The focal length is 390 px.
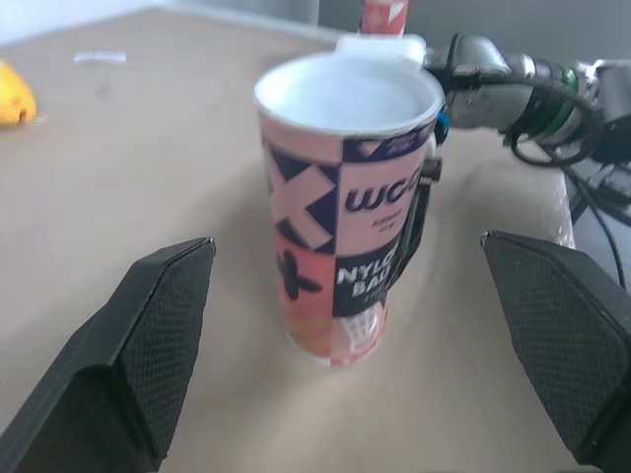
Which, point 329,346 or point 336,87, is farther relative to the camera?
point 329,346

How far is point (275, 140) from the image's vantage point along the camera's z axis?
5.57 inches

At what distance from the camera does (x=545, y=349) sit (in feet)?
0.247

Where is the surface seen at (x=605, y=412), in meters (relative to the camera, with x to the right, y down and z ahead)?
(0.046, 0.028, 0.061)

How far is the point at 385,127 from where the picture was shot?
129 millimetres

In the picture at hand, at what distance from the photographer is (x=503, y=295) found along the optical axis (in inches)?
3.66

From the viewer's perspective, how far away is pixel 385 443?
0.197 meters

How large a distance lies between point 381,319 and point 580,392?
0.537 feet

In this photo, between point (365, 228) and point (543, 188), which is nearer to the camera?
point (365, 228)

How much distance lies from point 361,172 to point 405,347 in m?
0.145

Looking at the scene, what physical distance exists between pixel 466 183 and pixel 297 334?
0.881ft

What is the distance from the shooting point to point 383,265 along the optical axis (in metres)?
0.179

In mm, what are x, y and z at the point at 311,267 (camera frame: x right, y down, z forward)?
(-2, 14, 173)

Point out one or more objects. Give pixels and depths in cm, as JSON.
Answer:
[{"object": "tube", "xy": [344, 217], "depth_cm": 15.1}]

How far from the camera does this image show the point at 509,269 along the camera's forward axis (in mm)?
89

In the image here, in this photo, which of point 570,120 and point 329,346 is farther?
point 570,120

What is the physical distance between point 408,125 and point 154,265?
9.5 cm

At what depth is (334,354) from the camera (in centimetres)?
22.1
